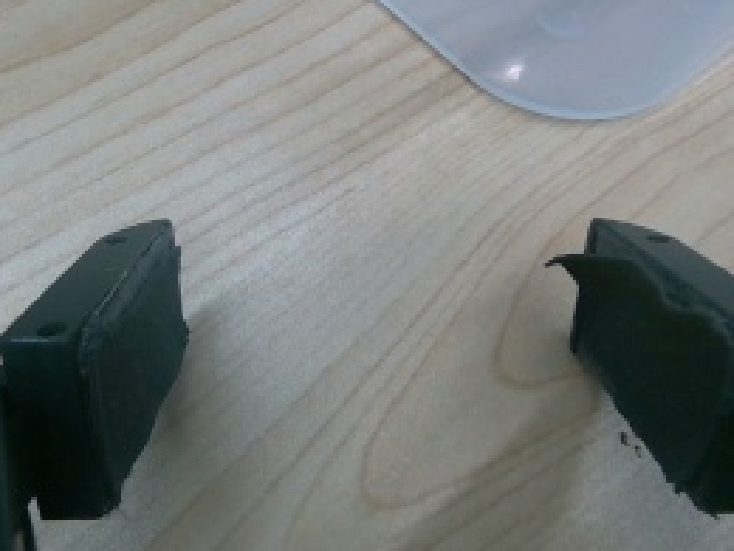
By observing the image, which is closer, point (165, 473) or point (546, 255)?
point (165, 473)

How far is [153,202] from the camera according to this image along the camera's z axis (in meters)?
0.118

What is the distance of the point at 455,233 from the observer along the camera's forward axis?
118 millimetres

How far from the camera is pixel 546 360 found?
0.109 metres

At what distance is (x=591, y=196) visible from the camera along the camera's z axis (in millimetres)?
124

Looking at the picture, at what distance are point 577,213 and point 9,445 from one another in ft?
0.339

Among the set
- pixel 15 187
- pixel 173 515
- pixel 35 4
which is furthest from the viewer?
pixel 35 4

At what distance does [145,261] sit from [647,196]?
97 millimetres

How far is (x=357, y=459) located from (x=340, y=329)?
2.3cm

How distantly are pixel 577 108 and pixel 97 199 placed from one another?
0.100 metres

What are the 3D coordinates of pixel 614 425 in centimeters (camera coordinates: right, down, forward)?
(4.2, 2.5, 10.5)

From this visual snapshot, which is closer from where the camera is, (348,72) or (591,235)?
(591,235)

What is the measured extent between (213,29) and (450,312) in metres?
0.083

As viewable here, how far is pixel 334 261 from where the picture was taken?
0.115m

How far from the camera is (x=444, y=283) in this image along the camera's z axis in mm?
114

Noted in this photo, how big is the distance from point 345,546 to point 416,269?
49 mm

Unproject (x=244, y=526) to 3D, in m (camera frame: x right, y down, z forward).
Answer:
(-0.019, 0.039, 0.095)

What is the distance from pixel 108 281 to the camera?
7.5 cm

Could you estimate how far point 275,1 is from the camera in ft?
0.463

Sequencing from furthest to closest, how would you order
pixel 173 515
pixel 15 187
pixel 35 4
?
pixel 35 4
pixel 15 187
pixel 173 515

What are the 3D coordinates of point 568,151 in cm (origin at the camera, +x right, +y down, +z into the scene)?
(4.1, -2.5, 12.8)

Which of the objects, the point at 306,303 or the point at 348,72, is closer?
the point at 306,303

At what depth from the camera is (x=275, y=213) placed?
0.388ft
